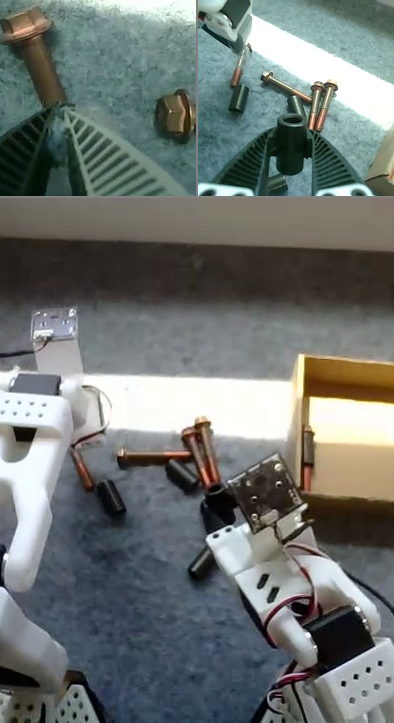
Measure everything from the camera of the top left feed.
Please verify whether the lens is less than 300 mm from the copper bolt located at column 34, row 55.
yes
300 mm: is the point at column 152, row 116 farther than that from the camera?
no
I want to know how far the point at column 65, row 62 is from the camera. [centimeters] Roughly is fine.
I'd estimate 15 cm.
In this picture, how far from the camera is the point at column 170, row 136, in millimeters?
Close to 164 mm.
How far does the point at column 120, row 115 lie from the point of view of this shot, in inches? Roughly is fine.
I'd estimate 6 in.
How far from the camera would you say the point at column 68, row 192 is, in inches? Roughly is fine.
Close to 7 in.
